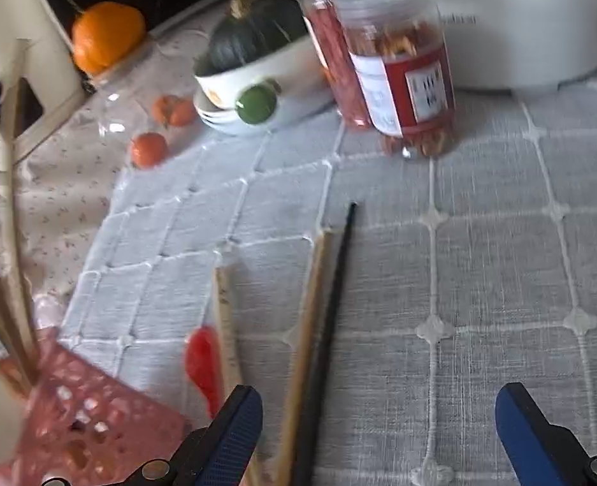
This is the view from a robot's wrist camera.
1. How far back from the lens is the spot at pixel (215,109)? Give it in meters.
Maybe 0.345 m.
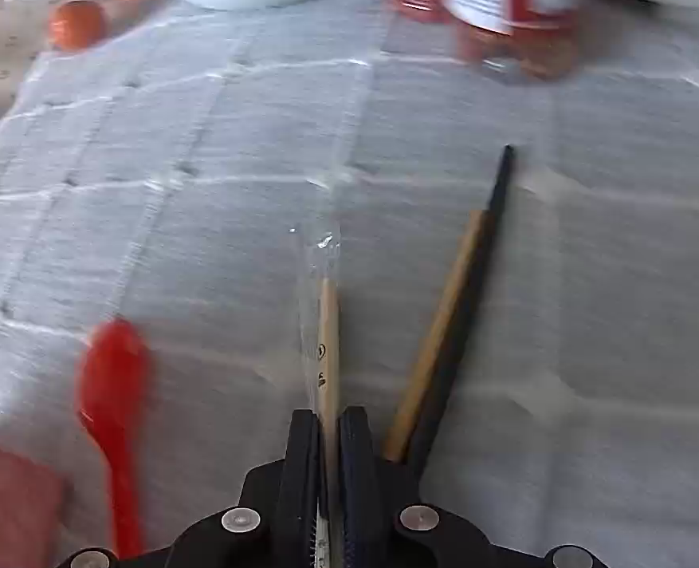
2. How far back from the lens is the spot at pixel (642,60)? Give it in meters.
Maybe 0.168 m.
